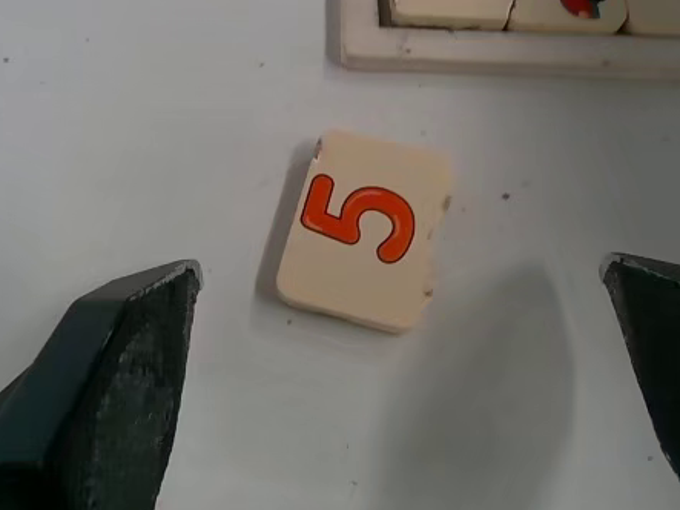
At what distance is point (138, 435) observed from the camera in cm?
7.7

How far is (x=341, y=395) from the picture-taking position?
10.7cm

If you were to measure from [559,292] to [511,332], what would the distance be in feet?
0.041

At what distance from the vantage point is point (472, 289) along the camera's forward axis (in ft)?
0.376

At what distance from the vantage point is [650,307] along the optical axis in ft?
0.291

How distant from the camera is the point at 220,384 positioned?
0.350 ft

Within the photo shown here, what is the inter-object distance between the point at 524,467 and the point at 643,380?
0.026m

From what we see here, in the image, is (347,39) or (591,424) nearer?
(591,424)

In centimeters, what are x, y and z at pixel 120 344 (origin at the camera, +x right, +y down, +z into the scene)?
(-2.6, 1.0, 7.2)

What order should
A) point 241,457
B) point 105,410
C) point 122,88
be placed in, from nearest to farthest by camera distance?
point 105,410, point 241,457, point 122,88

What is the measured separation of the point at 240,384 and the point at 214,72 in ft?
0.214

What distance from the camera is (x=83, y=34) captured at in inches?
5.08

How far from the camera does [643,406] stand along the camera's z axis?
4.28 inches

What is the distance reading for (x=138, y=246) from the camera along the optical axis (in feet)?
0.374

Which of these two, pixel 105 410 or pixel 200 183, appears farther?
pixel 200 183

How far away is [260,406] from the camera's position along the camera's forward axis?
0.106 metres

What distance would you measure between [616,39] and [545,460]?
0.091 metres

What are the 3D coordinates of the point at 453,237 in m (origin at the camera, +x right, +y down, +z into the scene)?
(0.022, -0.004, 0.118)

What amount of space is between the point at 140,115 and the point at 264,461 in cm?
7.2

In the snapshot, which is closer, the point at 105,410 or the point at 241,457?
the point at 105,410

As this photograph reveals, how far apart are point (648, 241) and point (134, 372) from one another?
0.098m

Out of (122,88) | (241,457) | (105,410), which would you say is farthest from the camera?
(122,88)

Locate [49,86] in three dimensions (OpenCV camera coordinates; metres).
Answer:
(-0.061, -0.035, 0.124)
